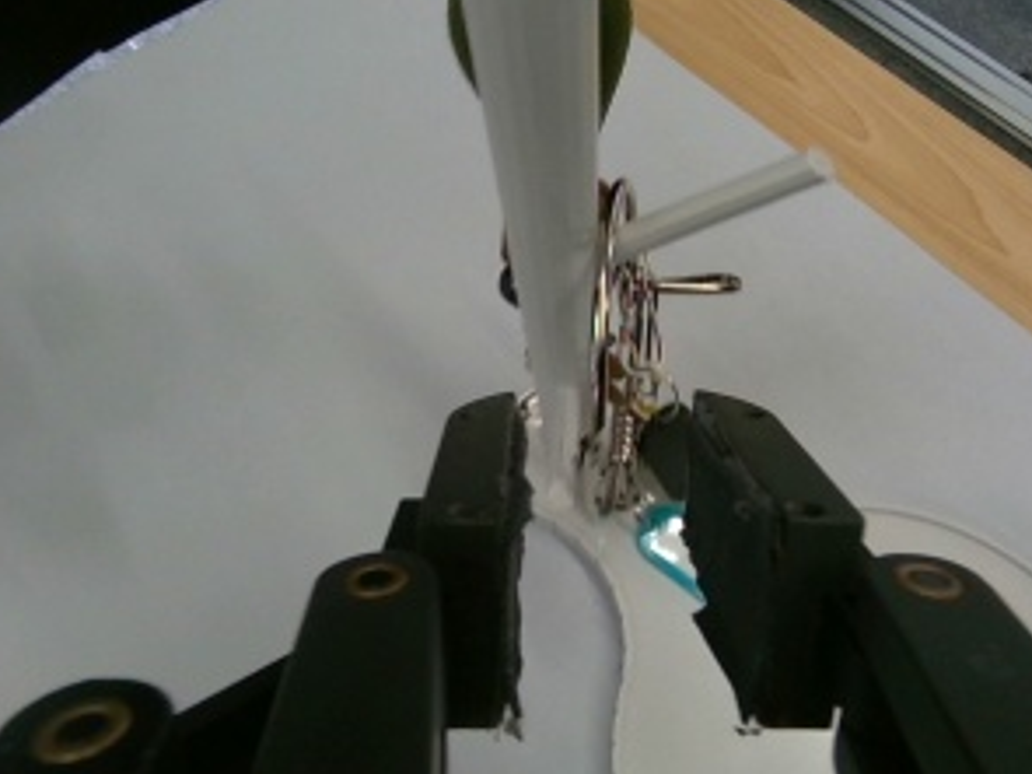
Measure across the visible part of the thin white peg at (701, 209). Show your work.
True size ≈ 4.6 cm
Edge pixels: (614, 245), (828, 159)
Size in pixels = √((828 − 614)² + (245 − 159)²) = 231 px
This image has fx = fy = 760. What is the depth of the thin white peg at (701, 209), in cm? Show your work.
Distance from the camera = focal length × true size ÷ size in pixels = 760 × 4.6 ÷ 231 = 15.1 cm
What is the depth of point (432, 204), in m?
0.351
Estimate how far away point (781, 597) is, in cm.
7.6
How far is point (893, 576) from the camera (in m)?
0.071
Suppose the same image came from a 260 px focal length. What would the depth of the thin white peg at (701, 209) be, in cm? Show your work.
Distance from the camera = focal length × true size ÷ size in pixels = 260 × 4.6 ÷ 231 = 5.2 cm
